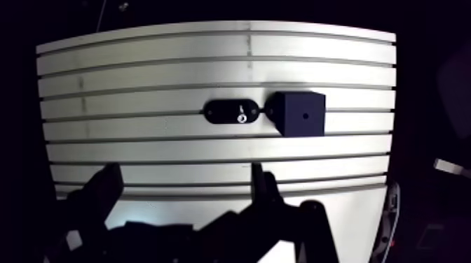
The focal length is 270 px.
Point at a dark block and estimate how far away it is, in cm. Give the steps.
Position in the image: (295, 109)
Endpoints: (295, 91), (295, 136)
Size in the image = 136 - 91 = 45 px
True size ≈ 7.7 cm
Distance from the camera = focal length * true size / size in the image = 270 * 7.7 / 45 = 46.2 cm
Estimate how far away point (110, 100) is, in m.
0.496
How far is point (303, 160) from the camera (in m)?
0.543
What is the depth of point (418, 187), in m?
1.593
